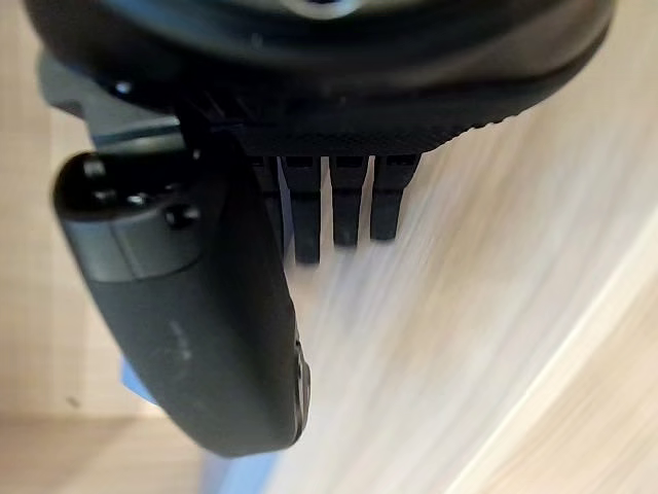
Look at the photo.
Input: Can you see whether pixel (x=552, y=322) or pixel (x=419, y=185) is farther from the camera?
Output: Pixel (x=419, y=185) is further away.
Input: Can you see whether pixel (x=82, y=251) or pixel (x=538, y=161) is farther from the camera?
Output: Pixel (x=538, y=161) is further away.
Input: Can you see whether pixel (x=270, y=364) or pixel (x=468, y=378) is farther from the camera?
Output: Pixel (x=468, y=378) is further away.
